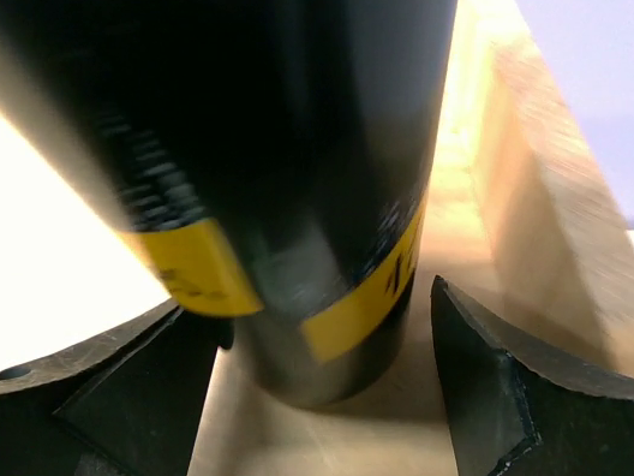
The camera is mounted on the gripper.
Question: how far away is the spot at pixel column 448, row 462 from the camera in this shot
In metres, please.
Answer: 0.125 metres

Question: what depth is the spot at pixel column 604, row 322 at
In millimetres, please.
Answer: 91 millimetres

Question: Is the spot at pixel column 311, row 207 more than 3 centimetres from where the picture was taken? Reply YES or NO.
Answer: YES

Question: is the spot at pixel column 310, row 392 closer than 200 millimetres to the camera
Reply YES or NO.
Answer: YES

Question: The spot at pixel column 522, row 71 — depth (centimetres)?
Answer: 13.2 centimetres

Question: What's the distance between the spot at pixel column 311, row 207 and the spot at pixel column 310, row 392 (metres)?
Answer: 0.073 metres

